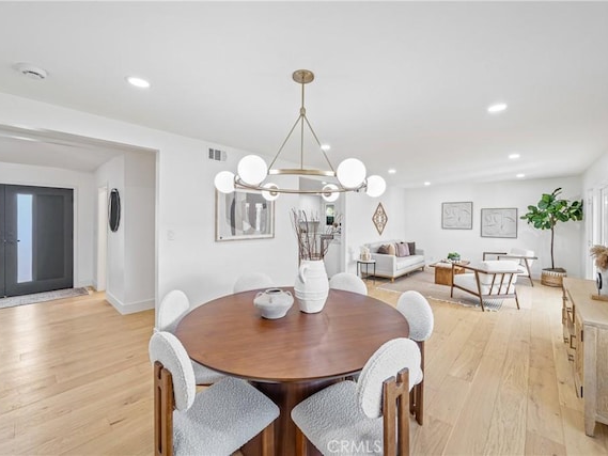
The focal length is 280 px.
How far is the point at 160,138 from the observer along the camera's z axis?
3.07 m

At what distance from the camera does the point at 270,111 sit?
97.0 inches

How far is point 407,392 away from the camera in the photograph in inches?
43.5

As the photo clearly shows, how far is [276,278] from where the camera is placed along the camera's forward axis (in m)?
4.29

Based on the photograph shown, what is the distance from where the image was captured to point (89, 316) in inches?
154

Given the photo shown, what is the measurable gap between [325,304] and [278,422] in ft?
2.58

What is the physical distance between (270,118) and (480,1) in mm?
1779

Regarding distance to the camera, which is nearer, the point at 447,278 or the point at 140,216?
the point at 140,216

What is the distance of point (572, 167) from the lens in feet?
15.6

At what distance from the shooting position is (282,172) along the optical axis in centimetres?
178

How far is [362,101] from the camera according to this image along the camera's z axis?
2249 mm

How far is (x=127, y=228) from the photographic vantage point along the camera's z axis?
411cm

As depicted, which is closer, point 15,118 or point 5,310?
point 15,118

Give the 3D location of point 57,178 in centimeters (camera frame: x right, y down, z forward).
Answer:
(-447, -89, 522)

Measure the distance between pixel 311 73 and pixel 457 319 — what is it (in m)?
3.56

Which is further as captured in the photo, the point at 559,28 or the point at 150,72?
the point at 150,72

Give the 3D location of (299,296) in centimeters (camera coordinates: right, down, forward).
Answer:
(-3, 45, 184)

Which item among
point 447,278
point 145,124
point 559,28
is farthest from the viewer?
point 447,278

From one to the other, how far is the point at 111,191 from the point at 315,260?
413 cm

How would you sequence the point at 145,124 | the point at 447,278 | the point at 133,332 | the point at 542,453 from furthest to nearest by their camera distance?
the point at 447,278 > the point at 133,332 > the point at 145,124 > the point at 542,453

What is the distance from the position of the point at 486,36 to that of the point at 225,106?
1862 millimetres

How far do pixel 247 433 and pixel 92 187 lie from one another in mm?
6085

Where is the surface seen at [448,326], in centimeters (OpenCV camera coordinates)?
(182, 124, 350)
